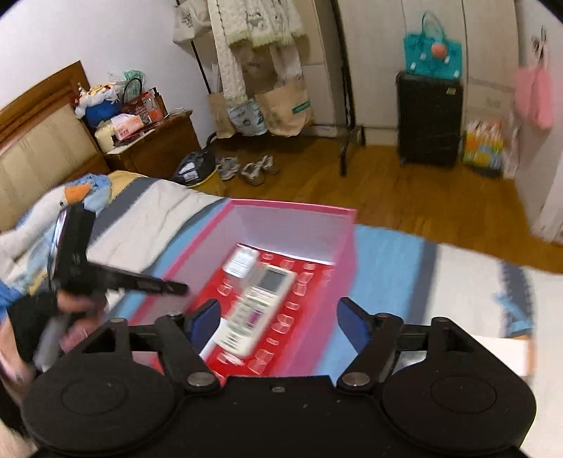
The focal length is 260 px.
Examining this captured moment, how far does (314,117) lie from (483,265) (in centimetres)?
155.3

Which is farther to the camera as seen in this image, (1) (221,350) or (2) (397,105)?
(2) (397,105)

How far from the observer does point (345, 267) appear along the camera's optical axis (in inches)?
12.48

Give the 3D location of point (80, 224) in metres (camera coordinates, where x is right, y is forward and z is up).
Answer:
(-0.187, 0.197, 0.020)

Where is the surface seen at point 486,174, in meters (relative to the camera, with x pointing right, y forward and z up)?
(1.187, 1.106, 0.403)

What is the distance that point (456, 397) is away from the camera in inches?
1.68

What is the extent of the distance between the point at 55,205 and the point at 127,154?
1.349 ft

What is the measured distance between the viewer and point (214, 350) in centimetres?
30.6

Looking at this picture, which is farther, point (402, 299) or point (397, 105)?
point (397, 105)

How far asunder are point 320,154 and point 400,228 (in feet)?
2.537

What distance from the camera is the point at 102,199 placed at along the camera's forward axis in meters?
0.769

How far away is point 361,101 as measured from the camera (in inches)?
52.47

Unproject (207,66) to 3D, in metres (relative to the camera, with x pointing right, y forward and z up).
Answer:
(-0.479, 1.431, 1.211)

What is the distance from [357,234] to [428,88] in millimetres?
1069

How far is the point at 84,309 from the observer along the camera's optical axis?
0.695 ft

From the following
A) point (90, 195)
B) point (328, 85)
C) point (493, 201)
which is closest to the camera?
point (90, 195)

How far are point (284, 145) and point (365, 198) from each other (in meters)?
0.802

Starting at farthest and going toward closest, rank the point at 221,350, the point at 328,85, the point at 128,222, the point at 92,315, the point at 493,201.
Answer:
the point at 328,85, the point at 493,201, the point at 128,222, the point at 221,350, the point at 92,315

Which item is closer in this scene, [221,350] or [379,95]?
[221,350]

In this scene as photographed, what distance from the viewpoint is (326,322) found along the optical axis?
28.9cm

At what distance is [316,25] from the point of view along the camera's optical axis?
1128 mm

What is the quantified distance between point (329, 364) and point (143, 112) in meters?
1.265

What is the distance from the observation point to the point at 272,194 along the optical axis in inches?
52.81
